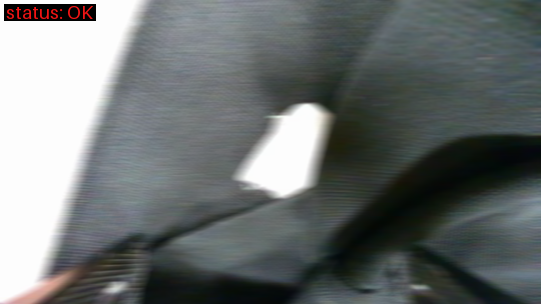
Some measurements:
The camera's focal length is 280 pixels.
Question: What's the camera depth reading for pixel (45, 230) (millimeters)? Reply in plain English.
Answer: Somewhere near 107mm.

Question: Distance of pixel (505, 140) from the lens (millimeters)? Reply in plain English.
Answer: Around 75mm.

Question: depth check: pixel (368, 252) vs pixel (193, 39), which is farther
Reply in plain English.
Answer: Pixel (368, 252) sits farther back.

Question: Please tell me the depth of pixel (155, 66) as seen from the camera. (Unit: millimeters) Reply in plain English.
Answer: Estimated at 72mm.

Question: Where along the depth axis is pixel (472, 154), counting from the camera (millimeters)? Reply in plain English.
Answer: Close to 79mm.

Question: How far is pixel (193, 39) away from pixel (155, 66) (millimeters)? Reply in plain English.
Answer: ~13mm

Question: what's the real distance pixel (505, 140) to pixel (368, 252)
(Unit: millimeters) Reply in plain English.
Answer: Around 52mm, point to point.

